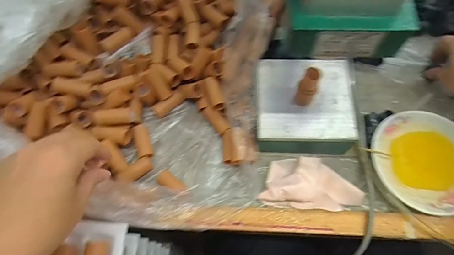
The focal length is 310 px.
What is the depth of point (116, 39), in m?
0.44
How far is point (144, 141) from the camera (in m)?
0.41
